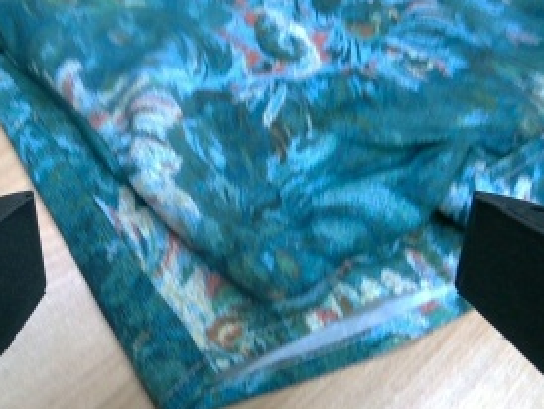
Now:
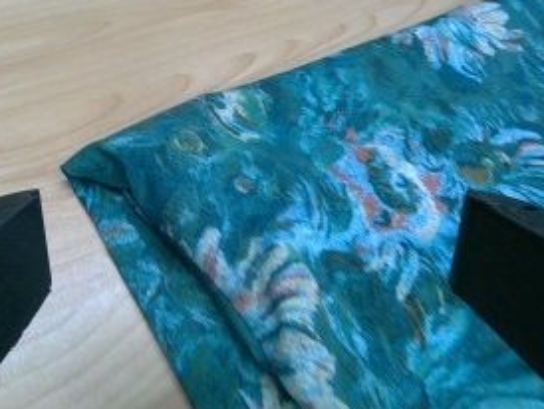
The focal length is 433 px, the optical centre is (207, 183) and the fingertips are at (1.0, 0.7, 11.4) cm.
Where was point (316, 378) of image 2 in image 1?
[160, 174]
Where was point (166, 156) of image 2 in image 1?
[34, 5]
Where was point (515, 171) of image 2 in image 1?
[401, 25]
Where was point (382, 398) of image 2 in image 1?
[230, 195]
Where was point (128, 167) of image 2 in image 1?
out of view
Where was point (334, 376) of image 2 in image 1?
[178, 172]
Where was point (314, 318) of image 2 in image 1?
[168, 131]
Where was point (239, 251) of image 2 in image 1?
[103, 83]
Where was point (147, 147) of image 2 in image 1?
out of view
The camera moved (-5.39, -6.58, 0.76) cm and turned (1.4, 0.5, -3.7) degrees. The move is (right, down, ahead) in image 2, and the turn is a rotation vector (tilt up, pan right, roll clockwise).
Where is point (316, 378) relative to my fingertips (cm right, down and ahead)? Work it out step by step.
Match in image 1: (160, 174)
Lens distortion: small
Corrected for the turn = (160, 174) rotated by (-1.4, -0.5, 3.7) degrees = (157, 181)
Parallax in y = 181 − 378 = -197 px
Pixels from centre = 181 − 183 = -2 px
Depth = (focal length × move down − pixels from centre × move ahead) ÷ parallax = (433 × (-6.58) − (-2) × 0.76) ÷ (-197) = (-2849.14 − (-1.52)) ÷ (-197) = -2847.62 ÷ (-197) = 14.5 cm
Right of the camera = (x − centre x) × depth ÷ focal length = (316 − 207) × 14.5 ÷ 433 = 3.7 cm
Down from the camera = (y − centre y) × depth ÷ focal length = (378 − 183) × 14.5 ÷ 433 = 6.5 cm
From the fingertips = (right, down, depth) − fingertips = (3.7, 6.5, 14.5) − (1.0, 0.7, 11.4) = (2.7, 5.8, 3.1) cm
Between the fingers? no
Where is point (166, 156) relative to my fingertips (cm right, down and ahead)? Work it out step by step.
Match in image 1: (34, 5)
Lens distortion: small
Corrected for the turn = (34, 5) rotated by (-1.4, -0.5, 3.7) degrees = (43, 6)
Parallax in y = 6 − 156 = -150 px
Pixels from centre = 6 − 183 = -177 px
Depth = (focal length × move down − pixels from centre × move ahead) ÷ parallax = (433 × (-6.58) − (-177) × 0.76) ÷ (-150) = (-2849.14 − (-134.52)) ÷ (-150) = -2714.62 ÷ (-150) = 18.1 cm
Right of the camera = (x − centre x) × depth ÷ focal length = (166 − 207) × 18.1 ÷ 433 = -1.7 cm
Down from the camera = (y − centre y) × depth ÷ focal length = (156 − 183) × 18.1 ÷ 433 = -1.1 cm
From the fingertips = (right, down, depth) − fingertips = (-1.7, -1.1, 18.1) − (1.0, 0.7, 11.4) = (-2.7, -1.8, 6.7) cm
Between the fingers? no
